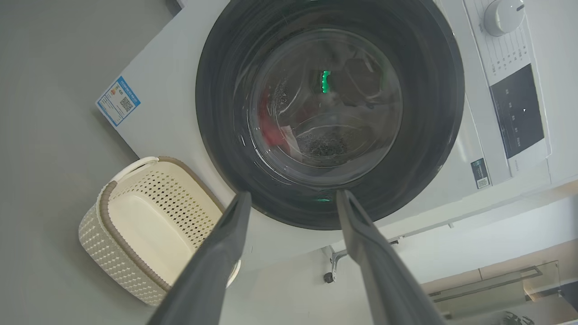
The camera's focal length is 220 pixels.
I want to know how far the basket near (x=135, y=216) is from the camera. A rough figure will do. 49 cm.
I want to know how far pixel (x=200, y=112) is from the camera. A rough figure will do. 42 cm.
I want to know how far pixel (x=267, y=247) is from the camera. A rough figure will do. 55 cm.
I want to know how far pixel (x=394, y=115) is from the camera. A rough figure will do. 41 cm.
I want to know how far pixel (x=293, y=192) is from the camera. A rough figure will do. 51 cm.
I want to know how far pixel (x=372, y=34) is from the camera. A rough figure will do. 36 cm.
